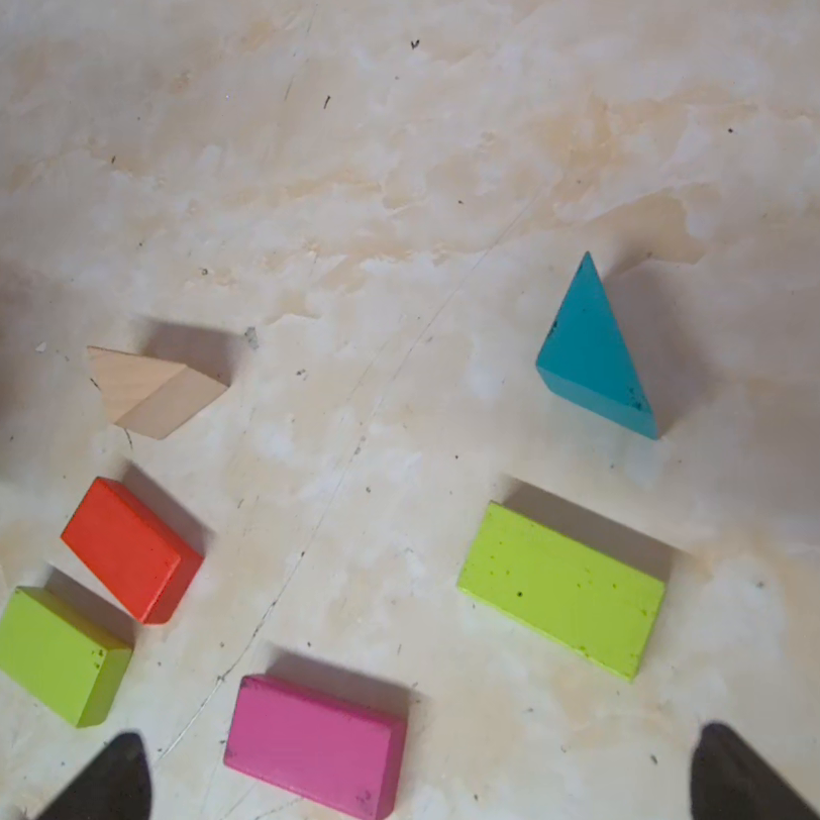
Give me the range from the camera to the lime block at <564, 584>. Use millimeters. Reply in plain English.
In this image, the depth of the lime block at <564, 584> is roughly 212 millimeters.
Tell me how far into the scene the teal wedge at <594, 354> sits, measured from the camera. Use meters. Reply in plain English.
The teal wedge at <594, 354> appears at a camera distance of 0.213 meters.
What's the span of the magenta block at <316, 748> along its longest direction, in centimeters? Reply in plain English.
Physically, the magenta block at <316, 748> is about 6.2 centimeters in length.
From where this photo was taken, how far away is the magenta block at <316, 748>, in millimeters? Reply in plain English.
The distance between the lens and the magenta block at <316, 748> is 226 millimeters.
